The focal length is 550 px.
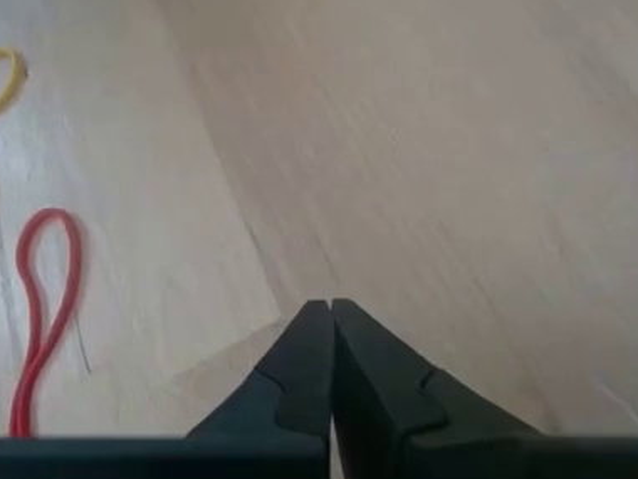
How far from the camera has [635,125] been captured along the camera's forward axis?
0.12 metres

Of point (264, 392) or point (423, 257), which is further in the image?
point (423, 257)

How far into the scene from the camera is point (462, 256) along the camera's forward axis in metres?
0.13

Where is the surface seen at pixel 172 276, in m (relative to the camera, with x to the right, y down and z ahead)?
(-0.044, 0.011, 0.159)

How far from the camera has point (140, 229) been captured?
0.17 metres

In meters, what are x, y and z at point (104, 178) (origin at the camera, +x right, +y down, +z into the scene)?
(-0.073, -0.020, 0.180)

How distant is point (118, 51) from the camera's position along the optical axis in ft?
0.63

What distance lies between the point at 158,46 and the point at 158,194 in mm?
54

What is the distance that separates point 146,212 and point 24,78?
9.6cm

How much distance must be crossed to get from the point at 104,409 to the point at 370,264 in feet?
0.30

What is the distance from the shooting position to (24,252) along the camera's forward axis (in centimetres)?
18.7

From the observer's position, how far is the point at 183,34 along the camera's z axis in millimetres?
180

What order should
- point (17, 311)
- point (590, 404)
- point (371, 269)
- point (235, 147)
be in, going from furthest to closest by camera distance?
1. point (17, 311)
2. point (235, 147)
3. point (371, 269)
4. point (590, 404)

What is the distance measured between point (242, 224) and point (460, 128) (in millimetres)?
63

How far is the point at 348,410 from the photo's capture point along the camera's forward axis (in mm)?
86

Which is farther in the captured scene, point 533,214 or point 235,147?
point 235,147

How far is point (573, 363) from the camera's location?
0.11 metres
